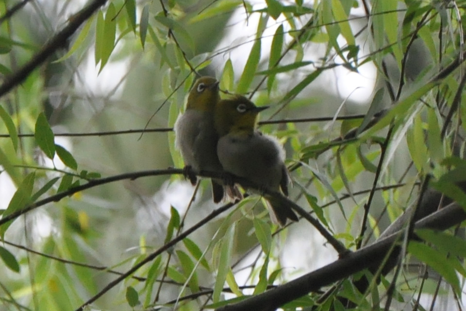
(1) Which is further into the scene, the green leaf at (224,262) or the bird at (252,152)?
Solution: bird
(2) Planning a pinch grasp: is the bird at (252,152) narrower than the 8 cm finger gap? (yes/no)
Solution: Yes
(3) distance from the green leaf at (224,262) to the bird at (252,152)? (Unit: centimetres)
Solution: 15.2
